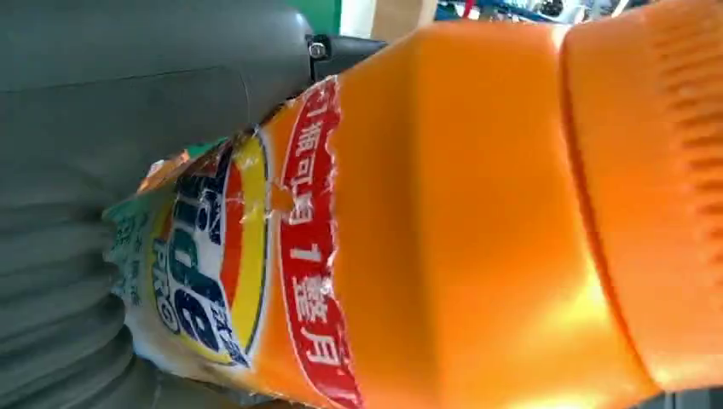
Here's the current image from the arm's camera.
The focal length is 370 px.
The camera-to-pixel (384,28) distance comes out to 91 cm.
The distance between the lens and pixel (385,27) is 90 cm.
